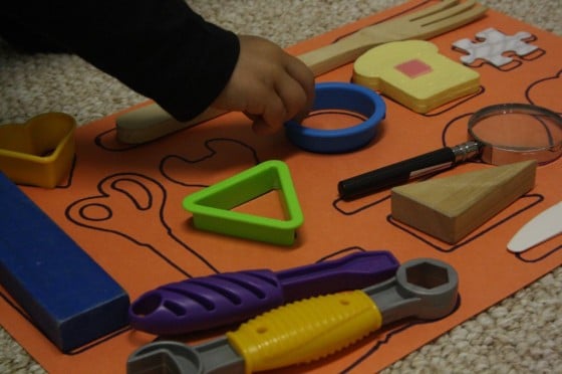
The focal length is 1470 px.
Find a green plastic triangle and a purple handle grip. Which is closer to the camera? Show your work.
Green plastic triangle: at (244, 192), depth ≈ 95.8 cm
Purple handle grip: at (251, 293), depth ≈ 84.1 cm
Comparison: 84.1 < 95.8
Answer: purple handle grip
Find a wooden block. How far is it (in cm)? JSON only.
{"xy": [461, 199], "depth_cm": 90.9}
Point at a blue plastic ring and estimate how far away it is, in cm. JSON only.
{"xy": [344, 135], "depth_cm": 99.4}
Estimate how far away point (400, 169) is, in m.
0.961
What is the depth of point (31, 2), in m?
0.938
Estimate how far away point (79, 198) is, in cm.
97.5
